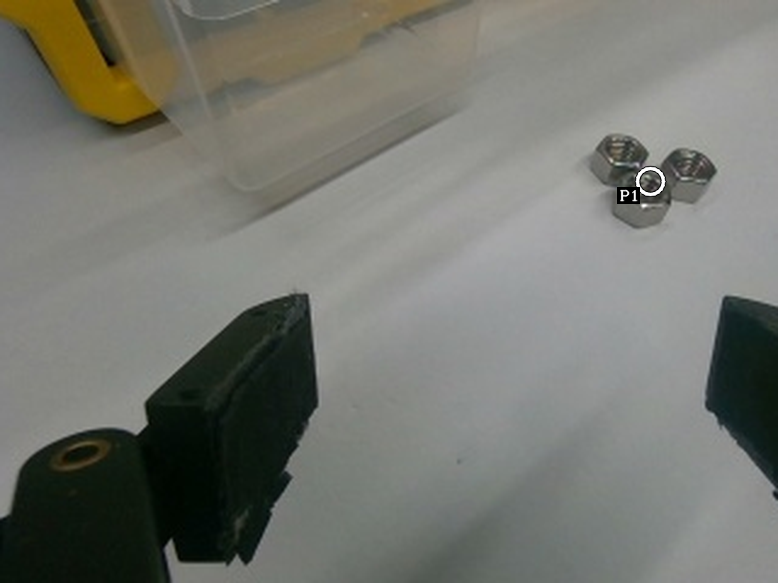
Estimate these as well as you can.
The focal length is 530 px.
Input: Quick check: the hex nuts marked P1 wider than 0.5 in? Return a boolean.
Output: true
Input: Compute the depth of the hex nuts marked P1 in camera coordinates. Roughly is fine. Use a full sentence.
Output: The distance from the camera to the hex nuts marked P1 comes out to 9 in.
